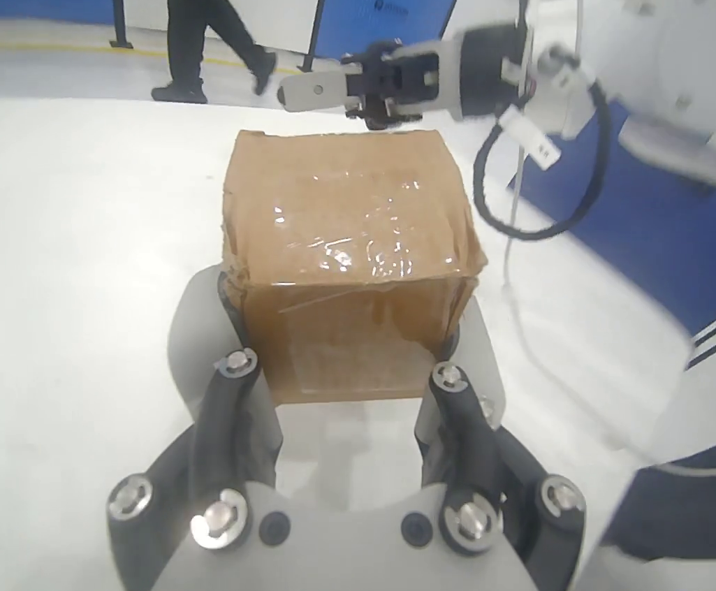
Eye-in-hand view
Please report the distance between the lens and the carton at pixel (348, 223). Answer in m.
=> 0.099
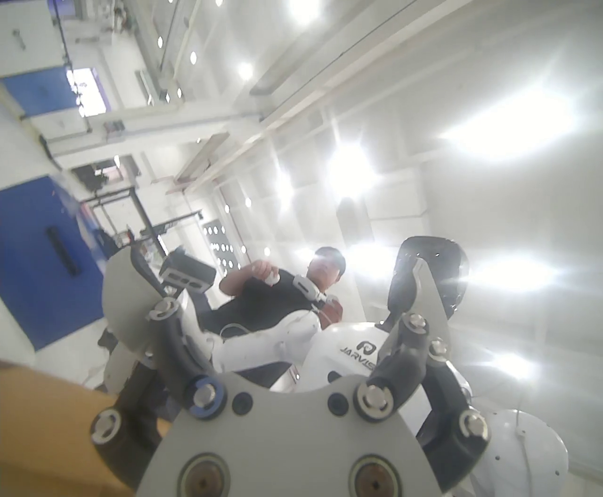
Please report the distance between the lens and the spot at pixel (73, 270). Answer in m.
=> 0.567
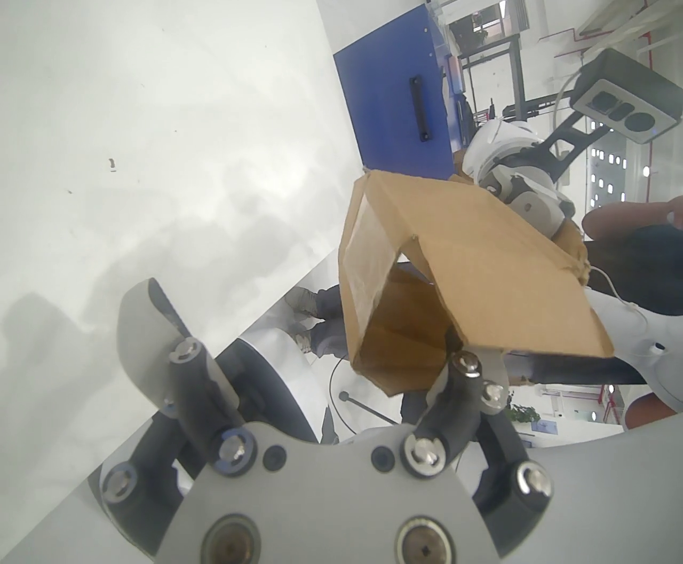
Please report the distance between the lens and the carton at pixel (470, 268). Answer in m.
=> 0.087
